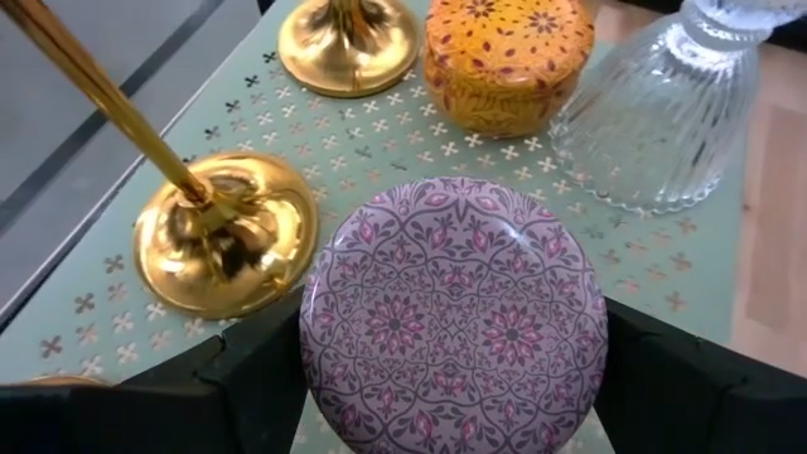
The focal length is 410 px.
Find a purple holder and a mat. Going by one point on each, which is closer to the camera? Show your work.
Purple holder: at (455, 314), depth ≈ 7.8 cm
Mat: at (114, 290), depth ≈ 14.2 cm
Comparison: 7.8 < 14.2
Closer to the camera: purple holder
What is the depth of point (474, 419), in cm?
7.6
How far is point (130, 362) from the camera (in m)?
0.133
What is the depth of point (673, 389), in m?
0.068
